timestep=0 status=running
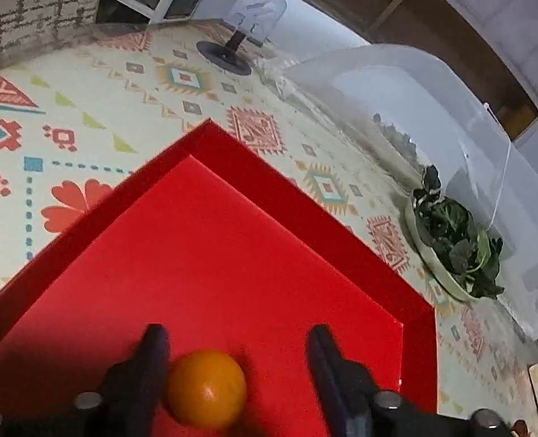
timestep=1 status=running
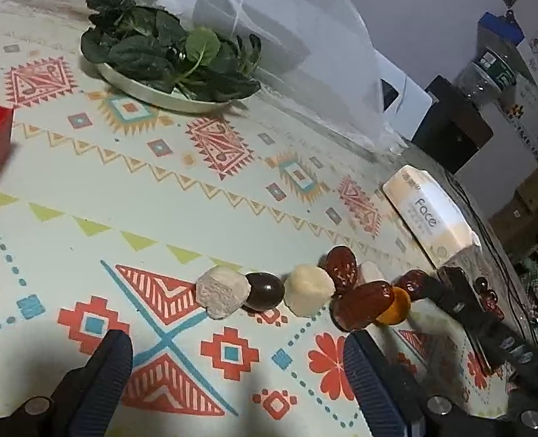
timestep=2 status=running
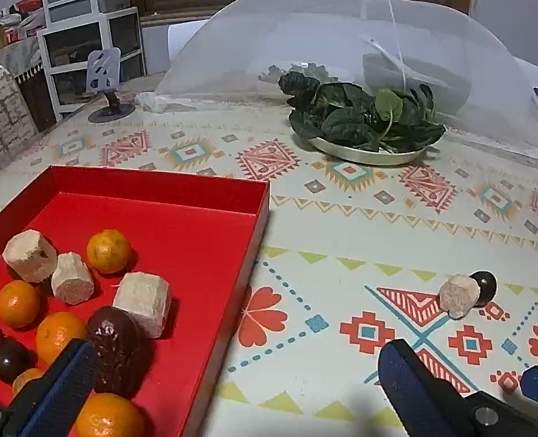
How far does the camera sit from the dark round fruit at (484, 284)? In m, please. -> About 0.216m.
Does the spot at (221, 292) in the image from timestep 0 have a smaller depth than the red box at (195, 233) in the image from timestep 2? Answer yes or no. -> Yes.
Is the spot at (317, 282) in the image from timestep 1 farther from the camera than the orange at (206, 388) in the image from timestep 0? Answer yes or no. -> Yes.
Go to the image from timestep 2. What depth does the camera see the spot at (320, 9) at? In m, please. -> About 0.520m.
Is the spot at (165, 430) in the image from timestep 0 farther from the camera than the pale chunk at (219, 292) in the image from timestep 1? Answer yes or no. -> No.
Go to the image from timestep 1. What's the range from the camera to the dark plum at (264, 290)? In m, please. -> About 0.204m.
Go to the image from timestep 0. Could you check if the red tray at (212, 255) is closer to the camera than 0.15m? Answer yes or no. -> No.
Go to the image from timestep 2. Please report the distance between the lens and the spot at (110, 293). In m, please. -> About 0.225m.
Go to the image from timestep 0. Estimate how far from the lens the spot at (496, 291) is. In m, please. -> About 0.398m.
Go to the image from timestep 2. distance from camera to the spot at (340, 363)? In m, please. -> About 0.195m.
